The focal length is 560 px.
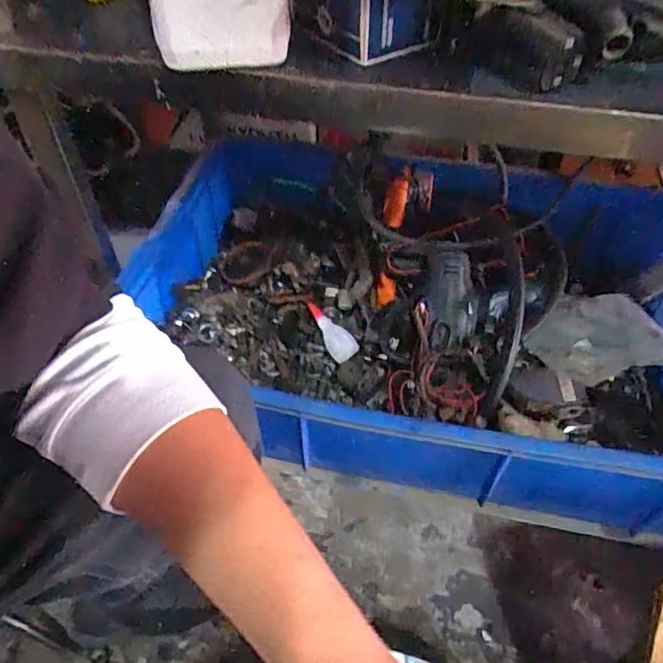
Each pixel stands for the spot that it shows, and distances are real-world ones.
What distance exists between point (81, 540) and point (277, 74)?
38.0 cm

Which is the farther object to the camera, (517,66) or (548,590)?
(548,590)

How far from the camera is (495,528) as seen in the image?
2.714ft

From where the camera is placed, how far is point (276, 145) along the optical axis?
2.361ft

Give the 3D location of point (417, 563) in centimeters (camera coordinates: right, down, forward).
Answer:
(12.0, 32.4, 78.5)

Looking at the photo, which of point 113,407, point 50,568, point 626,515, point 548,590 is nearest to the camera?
point 113,407

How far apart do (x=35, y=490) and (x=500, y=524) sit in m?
0.65

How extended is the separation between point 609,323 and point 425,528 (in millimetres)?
394

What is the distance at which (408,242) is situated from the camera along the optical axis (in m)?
0.70

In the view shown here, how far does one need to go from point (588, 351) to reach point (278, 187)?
0.45 meters

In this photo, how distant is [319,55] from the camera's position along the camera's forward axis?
479 mm

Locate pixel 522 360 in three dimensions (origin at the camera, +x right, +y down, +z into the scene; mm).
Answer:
(208, 31, 613)

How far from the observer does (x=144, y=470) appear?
28.9cm

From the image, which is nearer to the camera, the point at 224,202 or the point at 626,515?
the point at 626,515

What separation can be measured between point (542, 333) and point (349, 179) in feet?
1.00

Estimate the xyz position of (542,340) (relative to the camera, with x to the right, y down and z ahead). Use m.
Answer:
(0.239, 0.011, 0.635)

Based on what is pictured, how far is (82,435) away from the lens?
29.6 cm

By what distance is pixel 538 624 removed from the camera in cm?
77.4

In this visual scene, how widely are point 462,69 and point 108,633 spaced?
0.77 metres

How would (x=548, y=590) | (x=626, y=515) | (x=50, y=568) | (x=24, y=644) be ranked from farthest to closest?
(x=548, y=590), (x=24, y=644), (x=626, y=515), (x=50, y=568)

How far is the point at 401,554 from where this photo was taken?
2.593 ft

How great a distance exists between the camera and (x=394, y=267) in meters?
0.72

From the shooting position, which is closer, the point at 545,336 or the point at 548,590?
the point at 545,336
